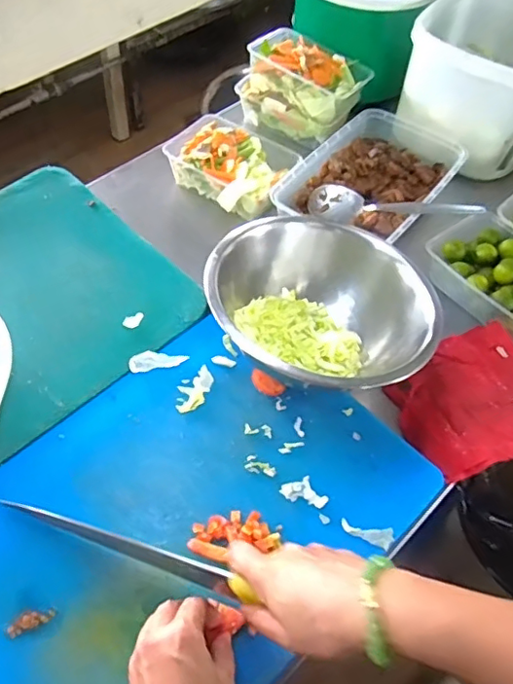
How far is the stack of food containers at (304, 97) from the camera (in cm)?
86.9
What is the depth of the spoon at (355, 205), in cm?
70.0
